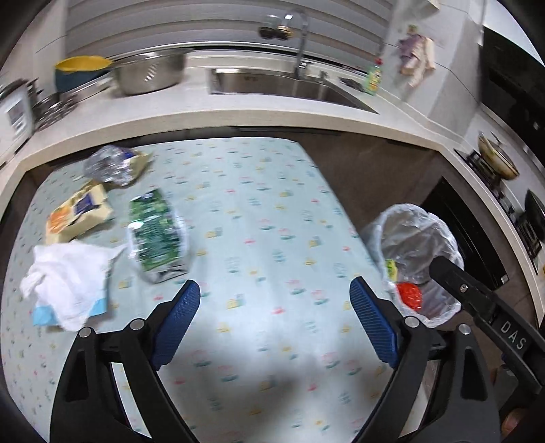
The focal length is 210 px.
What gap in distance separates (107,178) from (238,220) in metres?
0.230

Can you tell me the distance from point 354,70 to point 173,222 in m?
1.267

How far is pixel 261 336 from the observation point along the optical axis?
19.7 cm

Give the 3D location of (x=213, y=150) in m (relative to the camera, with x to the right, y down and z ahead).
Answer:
(-0.119, -0.141, 0.391)

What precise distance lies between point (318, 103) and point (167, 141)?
0.412 m

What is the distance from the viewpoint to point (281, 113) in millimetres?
428

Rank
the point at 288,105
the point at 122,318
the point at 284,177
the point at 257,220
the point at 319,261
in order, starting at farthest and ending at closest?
the point at 288,105, the point at 284,177, the point at 257,220, the point at 319,261, the point at 122,318

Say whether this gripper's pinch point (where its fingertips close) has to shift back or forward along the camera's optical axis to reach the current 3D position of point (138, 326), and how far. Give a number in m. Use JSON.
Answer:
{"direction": "back", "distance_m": 0.066}

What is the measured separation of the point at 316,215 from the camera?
1.051ft

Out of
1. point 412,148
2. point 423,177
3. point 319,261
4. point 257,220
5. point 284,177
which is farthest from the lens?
point 423,177

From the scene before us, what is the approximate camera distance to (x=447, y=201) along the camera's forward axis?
72.5cm

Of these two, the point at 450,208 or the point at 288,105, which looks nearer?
the point at 288,105

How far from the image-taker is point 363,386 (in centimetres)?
16.5

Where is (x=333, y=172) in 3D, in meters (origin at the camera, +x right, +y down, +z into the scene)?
(0.196, -0.158, 0.657)

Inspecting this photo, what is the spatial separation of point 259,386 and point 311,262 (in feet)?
0.539

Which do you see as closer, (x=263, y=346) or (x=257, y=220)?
(x=263, y=346)

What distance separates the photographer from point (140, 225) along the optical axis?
0.219m

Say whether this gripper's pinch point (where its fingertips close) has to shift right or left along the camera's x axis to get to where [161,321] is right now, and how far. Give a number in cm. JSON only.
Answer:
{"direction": "left", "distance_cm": 4.7}

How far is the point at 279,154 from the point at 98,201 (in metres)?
0.347

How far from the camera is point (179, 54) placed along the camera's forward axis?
1.322 feet

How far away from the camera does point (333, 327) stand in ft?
0.696

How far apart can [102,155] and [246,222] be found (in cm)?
26.6

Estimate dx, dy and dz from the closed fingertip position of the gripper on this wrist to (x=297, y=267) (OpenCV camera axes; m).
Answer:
(0.030, 0.023, 0.127)

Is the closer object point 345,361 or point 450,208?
point 345,361

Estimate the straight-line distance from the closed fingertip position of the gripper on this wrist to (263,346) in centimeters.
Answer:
11.3

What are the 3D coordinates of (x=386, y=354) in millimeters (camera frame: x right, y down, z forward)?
(46, 54, 63)

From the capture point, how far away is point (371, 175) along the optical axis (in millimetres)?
728
